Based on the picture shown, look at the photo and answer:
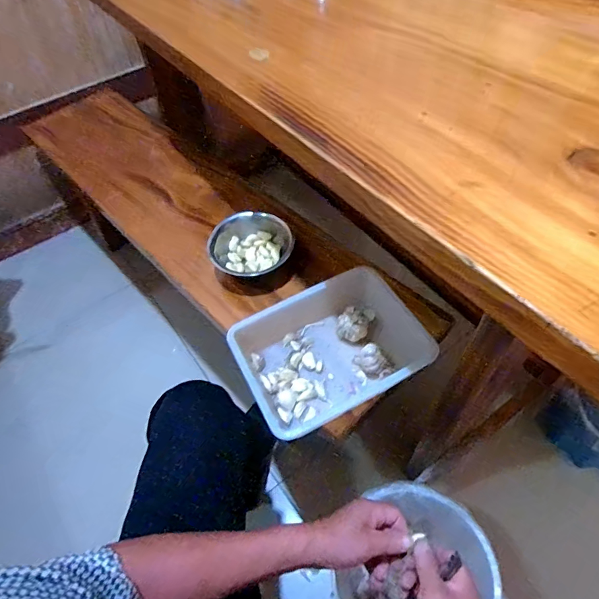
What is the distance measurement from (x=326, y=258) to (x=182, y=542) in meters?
0.519

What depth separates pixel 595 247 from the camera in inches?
13.99

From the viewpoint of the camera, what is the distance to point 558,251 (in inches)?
14.01

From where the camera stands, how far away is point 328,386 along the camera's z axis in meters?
0.652

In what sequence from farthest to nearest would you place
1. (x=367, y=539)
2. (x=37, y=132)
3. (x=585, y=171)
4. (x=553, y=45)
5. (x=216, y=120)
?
(x=37, y=132)
(x=216, y=120)
(x=553, y=45)
(x=367, y=539)
(x=585, y=171)

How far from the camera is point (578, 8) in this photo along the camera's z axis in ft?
2.219

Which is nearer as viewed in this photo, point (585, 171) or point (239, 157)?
point (585, 171)

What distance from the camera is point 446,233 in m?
0.379

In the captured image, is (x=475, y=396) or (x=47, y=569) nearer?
(x=47, y=569)

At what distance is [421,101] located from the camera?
1.742 feet

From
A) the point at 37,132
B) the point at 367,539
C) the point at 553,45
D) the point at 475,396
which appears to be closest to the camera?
the point at 367,539

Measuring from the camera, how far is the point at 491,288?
349mm

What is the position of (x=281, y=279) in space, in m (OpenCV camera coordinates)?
(-0.035, -0.039, 0.795)

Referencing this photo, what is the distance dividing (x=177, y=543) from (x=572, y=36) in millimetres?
847

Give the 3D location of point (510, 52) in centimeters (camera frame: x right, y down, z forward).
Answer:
(29.4, -34.5, 57.9)

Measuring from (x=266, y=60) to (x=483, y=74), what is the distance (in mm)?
311

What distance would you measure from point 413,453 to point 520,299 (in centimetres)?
57.0

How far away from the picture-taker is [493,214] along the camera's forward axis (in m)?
0.390

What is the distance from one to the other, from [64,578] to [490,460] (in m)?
0.886

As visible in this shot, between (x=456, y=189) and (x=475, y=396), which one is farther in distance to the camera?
(x=475, y=396)

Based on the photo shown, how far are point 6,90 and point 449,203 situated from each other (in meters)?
1.412

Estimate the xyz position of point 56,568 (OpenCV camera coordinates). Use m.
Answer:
(-0.196, 0.216, 0.334)

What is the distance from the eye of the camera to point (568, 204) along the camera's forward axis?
38.8 centimetres
